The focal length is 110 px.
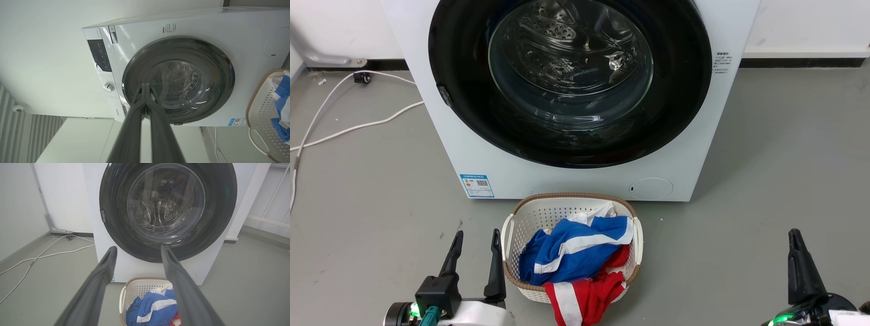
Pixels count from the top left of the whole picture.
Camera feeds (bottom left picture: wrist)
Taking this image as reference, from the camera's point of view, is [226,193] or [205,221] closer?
[226,193]

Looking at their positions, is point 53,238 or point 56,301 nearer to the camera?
point 56,301

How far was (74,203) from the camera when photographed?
98.5 centimetres

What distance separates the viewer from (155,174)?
0.399 meters

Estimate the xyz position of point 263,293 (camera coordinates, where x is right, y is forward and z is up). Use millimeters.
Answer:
(759, 658, -333)

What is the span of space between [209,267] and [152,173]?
539 millimetres

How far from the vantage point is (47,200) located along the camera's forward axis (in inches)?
38.09

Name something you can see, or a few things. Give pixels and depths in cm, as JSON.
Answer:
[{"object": "door", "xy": [220, 208], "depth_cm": 39.8}]

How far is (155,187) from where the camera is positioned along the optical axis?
42.9 centimetres

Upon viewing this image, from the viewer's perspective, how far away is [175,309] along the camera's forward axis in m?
0.461

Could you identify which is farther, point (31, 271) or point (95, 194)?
point (31, 271)

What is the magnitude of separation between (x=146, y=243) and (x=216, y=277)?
0.627 meters

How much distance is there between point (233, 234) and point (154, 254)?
114.1cm

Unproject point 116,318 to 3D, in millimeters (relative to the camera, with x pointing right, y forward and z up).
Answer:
(-129, 511, -364)

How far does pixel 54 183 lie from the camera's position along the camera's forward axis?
0.898 metres

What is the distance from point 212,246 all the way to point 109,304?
23.39 inches

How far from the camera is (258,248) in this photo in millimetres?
1136

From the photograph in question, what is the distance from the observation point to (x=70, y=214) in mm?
1038
